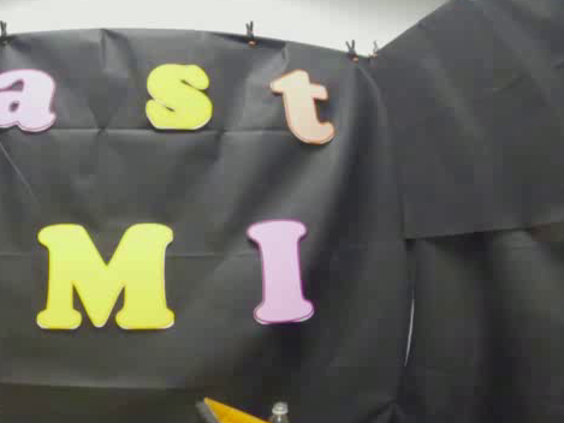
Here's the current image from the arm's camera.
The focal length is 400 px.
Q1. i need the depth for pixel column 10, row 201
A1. That's 82.0 cm.

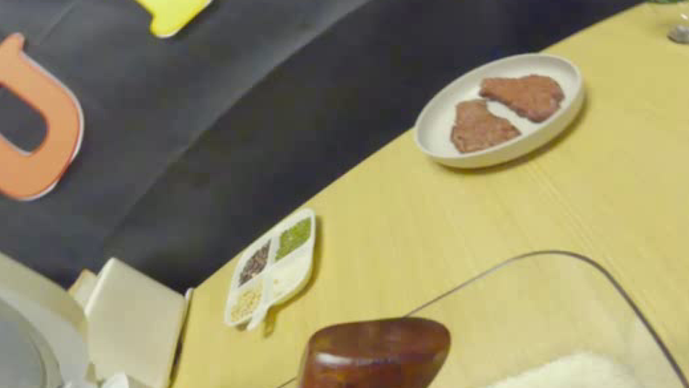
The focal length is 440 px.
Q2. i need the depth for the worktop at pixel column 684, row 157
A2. That's 26.0 cm.

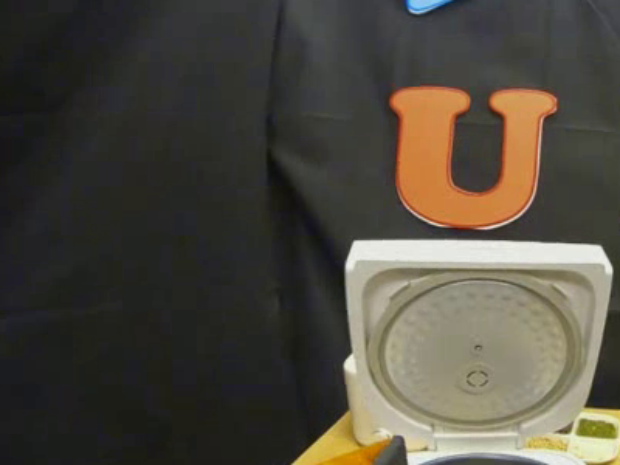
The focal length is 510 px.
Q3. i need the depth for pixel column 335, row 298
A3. That's 100.2 cm.

